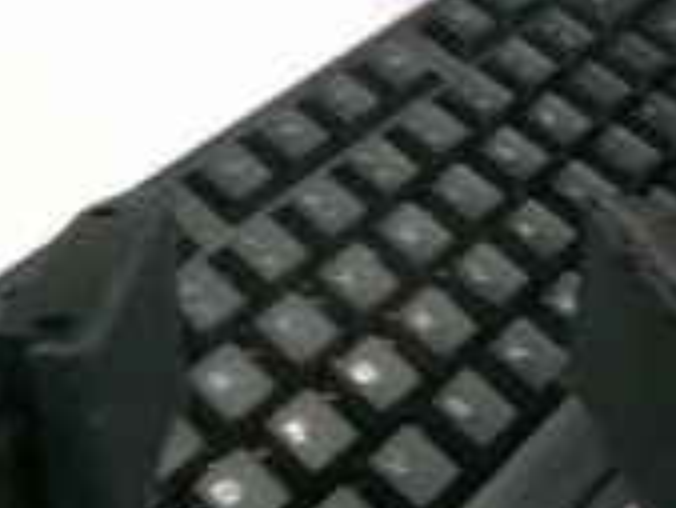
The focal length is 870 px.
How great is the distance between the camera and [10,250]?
0.691 feet

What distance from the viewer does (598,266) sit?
11.0 centimetres

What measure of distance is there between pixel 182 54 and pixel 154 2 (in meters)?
0.03

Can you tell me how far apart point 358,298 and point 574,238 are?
0.182 ft

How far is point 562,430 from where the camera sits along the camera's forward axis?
0.18m

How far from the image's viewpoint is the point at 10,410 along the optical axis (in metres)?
0.08

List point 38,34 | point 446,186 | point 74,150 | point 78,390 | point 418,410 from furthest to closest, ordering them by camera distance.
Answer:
point 38,34 → point 74,150 → point 446,186 → point 418,410 → point 78,390

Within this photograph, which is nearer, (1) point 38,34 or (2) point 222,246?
(2) point 222,246

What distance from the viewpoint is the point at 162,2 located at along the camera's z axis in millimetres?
275

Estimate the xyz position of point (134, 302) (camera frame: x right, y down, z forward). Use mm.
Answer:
(-22, 5, 91)

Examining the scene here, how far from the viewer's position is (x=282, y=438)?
0.17 m

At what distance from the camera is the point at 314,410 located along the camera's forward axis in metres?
0.17

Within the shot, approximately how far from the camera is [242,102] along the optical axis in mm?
251

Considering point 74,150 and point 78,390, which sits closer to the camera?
point 78,390

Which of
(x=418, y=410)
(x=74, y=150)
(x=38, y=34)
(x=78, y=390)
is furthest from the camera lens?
(x=38, y=34)

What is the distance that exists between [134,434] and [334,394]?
0.09m

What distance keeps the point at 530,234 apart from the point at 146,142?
106 millimetres

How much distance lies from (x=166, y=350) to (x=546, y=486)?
96 millimetres

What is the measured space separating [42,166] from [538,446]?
14.4 cm

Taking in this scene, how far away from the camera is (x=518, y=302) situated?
0.20m

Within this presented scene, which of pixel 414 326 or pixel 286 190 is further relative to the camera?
pixel 286 190

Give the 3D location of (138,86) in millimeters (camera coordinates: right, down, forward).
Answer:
(-57, -47, 251)

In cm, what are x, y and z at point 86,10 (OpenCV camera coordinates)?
(-7.7, -7.3, 26.8)
